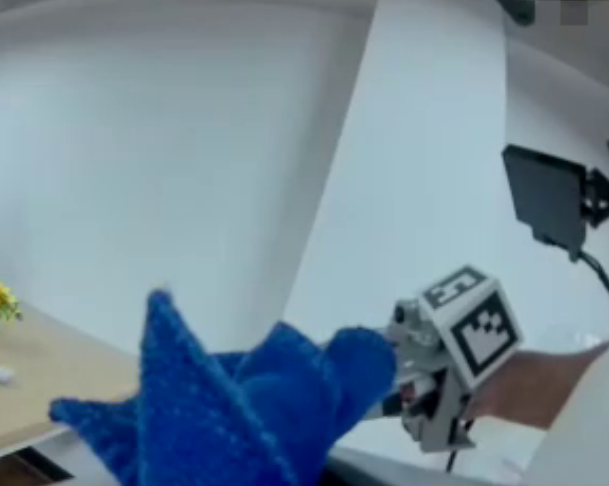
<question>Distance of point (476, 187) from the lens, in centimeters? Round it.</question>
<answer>That's 94 centimeters.</answer>
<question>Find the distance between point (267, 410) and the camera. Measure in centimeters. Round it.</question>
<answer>Around 7 centimeters.</answer>
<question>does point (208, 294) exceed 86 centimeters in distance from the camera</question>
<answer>Yes</answer>
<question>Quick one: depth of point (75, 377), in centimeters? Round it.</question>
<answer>That's 62 centimeters.</answer>
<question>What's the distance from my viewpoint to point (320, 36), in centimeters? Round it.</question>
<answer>134 centimeters or so.</answer>
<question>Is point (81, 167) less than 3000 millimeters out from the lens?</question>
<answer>Yes</answer>
